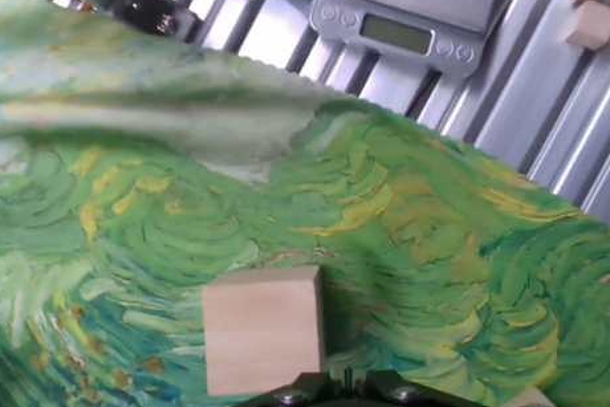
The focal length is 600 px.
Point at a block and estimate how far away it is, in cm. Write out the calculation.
Pixel: (263, 312)
Edge pixels: (204, 334), (321, 327)
Apparent size = sqrt((321 - 204)^2 + (334 - 327)^2) = 117 px
Actual size ≈ 6.2 cm
Depth = focal length * actual size / apparent size = 600 * 6.2 / 117 = 31.8 cm
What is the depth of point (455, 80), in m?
0.379
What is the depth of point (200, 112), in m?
0.370
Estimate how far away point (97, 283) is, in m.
0.376
